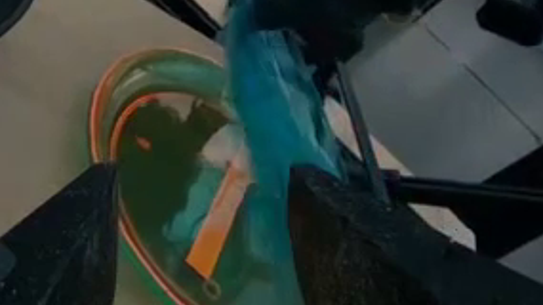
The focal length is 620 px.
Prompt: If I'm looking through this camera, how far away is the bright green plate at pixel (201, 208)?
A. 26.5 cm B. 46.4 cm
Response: A

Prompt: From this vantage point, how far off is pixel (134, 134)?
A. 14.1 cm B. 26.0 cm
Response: B

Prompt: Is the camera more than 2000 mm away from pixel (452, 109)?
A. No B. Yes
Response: B

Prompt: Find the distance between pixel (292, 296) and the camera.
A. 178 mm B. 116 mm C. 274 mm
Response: C

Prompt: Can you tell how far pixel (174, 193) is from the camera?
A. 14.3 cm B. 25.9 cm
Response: B

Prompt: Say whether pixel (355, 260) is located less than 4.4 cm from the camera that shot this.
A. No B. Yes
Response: A

